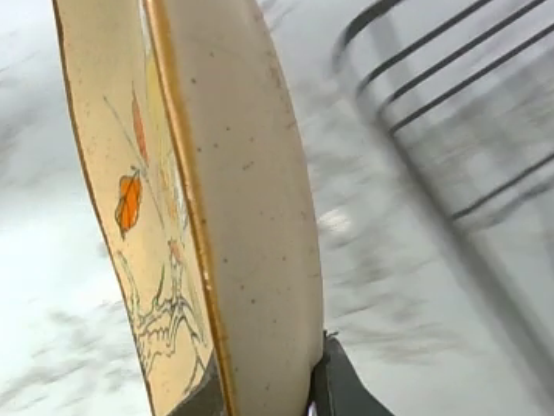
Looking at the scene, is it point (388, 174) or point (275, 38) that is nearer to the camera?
point (388, 174)

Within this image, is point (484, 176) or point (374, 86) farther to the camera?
point (374, 86)

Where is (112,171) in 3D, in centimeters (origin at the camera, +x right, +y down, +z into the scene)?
(-6.3, -1.4, 23.8)

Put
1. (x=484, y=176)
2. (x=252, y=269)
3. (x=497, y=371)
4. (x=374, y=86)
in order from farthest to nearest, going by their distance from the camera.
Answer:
(x=374, y=86), (x=484, y=176), (x=497, y=371), (x=252, y=269)

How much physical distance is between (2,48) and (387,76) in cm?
27.5

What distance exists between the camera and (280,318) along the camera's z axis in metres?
0.10

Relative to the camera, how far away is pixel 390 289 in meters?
0.35

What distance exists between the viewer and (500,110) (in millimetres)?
360

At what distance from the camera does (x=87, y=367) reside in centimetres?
38.1

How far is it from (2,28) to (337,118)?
25.7 centimetres

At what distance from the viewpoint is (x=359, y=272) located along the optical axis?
0.36 metres

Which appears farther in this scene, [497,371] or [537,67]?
[537,67]

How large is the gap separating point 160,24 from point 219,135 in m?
0.02

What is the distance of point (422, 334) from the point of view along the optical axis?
1.116 ft

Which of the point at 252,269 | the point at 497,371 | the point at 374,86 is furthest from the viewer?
the point at 374,86

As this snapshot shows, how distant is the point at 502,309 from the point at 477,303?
1.4 cm

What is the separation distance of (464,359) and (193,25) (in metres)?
0.29

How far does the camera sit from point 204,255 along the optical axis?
0.09 metres

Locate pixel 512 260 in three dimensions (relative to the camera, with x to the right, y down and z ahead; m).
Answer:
(0.134, 0.030, 0.339)

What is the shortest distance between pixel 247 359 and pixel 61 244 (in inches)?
13.32

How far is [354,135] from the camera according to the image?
14.82 inches

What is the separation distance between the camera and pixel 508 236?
0.34 meters

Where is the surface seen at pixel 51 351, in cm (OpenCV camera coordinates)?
(-14.6, 9.3, 38.8)
